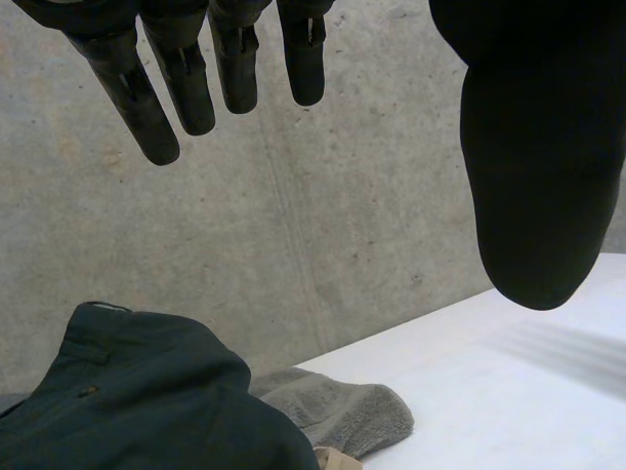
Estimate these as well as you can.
**Question:** If I'm looking through this camera, how far away is the surface at x=440, y=132?
**Answer:** Looks like 79.0 cm.

**Question:** What is the depth value of the surface at x=89, y=200?
**Answer:** Looks like 60.4 cm.

**Question:** which one closer to camera, the surface at x=311, y=190 or the surface at x=578, y=381?
**Answer:** That's the surface at x=578, y=381.

